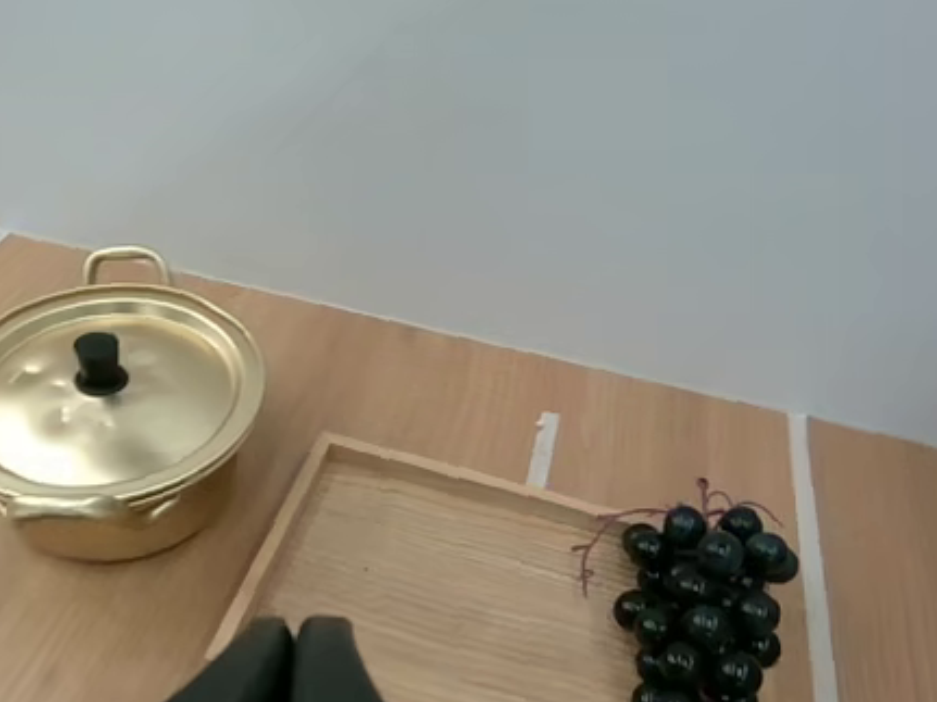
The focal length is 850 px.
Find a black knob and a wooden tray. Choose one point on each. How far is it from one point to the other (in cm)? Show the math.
Black knob: pixel (101, 374), depth ≈ 42.8 cm
Wooden tray: pixel (448, 563), depth ≈ 45.6 cm
Gap in the image plane ≈ 20.5 cm
Depth gap = 45.6 - 42.8 = 2.8 cm
Straight-line distance = sqrt(gap in the image plane^2 + depth gap^2) = sqrt(20.5^2 + 2.8^2) = 20.7 cm
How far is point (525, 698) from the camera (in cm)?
40.3
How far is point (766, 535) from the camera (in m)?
0.415
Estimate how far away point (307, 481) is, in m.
0.472
